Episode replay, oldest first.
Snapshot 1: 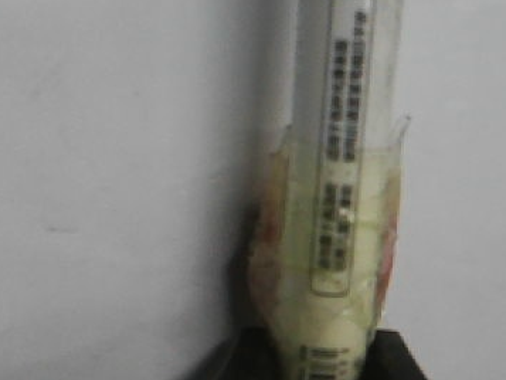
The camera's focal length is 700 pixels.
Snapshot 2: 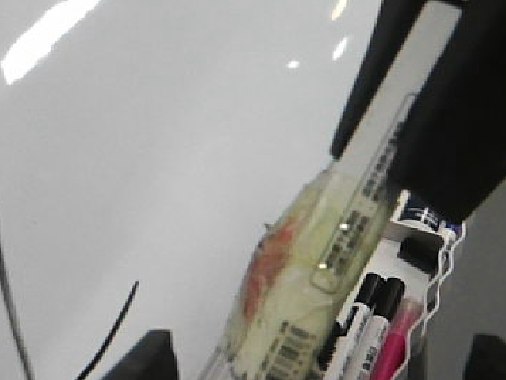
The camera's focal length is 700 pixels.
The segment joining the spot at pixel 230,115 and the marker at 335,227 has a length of 0.219 metres.
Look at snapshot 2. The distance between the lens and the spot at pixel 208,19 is 0.360 metres.
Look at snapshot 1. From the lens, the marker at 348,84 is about 0.087 metres away.
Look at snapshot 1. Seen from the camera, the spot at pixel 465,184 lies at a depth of 0.130 metres.
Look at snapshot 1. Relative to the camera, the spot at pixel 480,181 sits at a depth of 0.131 metres.
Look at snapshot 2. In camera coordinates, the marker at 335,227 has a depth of 0.142 metres.
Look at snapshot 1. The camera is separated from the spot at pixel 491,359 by 0.146 metres.
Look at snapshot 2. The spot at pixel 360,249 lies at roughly 0.143 metres from the camera.
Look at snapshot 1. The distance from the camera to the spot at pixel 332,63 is 0.087 metres.
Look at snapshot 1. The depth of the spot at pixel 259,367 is 0.097 metres.
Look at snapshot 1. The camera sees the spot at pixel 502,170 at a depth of 0.133 metres.
